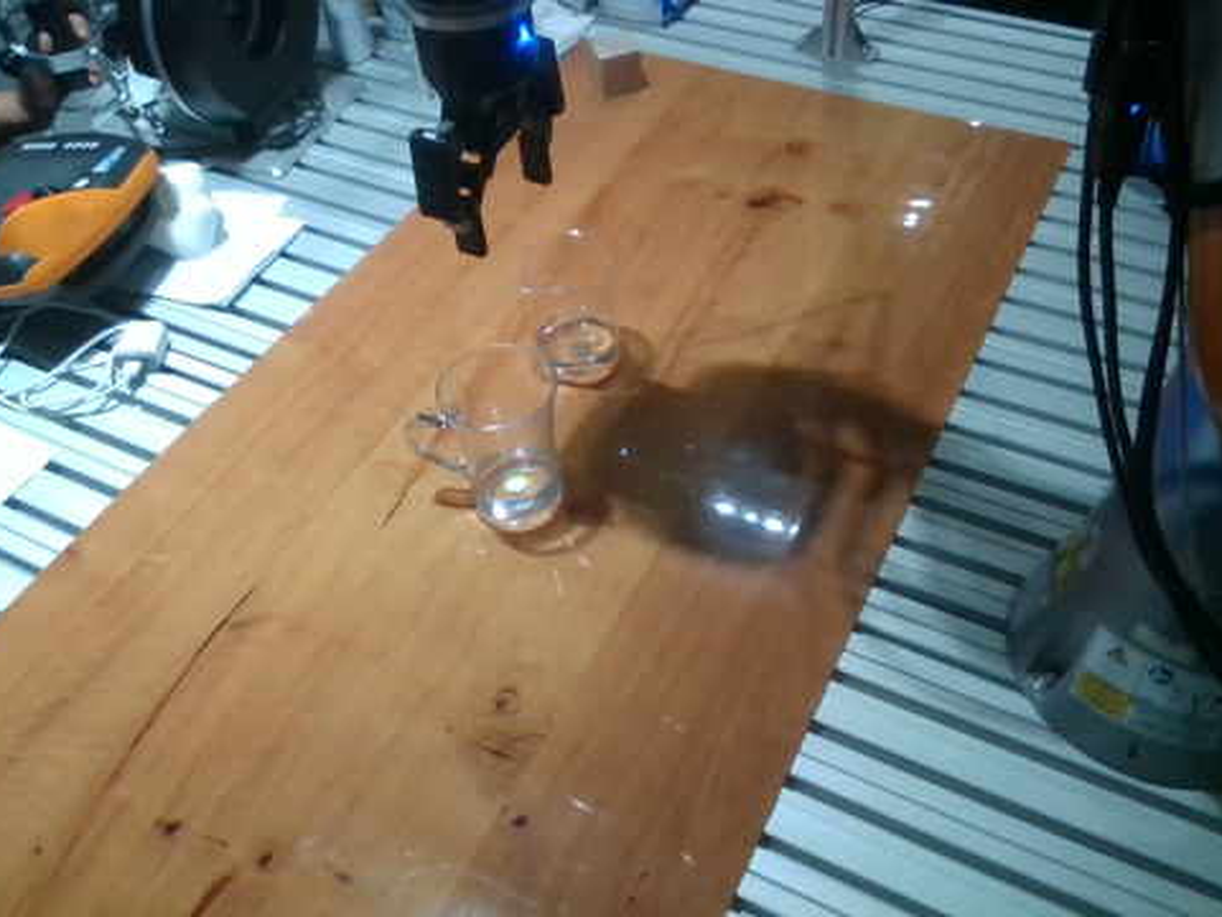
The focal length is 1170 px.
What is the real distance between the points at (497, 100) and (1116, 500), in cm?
46.0
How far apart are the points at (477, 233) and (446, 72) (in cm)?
11.1
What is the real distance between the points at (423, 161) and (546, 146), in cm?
12.5
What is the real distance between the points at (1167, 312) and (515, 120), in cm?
44.0
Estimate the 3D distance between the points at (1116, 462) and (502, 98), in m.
0.450
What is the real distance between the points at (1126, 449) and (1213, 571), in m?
0.090
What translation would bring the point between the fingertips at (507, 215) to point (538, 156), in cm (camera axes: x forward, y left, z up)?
0.7, -2.1, 4.4
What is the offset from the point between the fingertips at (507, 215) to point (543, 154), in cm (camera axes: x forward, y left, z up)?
0.3, -2.5, 4.4
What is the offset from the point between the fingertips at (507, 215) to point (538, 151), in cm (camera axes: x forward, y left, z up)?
0.4, -2.1, 4.6
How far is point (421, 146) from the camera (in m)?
0.726
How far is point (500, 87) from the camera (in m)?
0.723
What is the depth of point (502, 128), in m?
0.758
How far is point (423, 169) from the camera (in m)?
0.736
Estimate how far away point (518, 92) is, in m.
0.768
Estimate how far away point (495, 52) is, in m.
0.706
